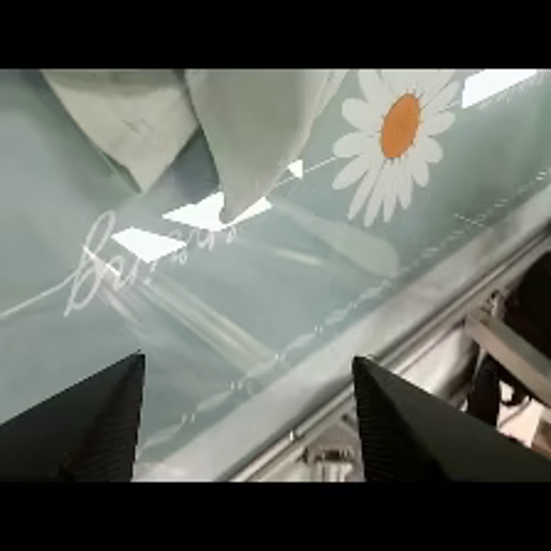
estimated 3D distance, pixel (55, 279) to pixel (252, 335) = 5 inches
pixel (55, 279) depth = 9 inches
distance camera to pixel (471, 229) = 19 inches
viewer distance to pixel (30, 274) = 9 inches
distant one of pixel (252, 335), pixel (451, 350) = pixel (451, 350)
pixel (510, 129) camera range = 18 inches
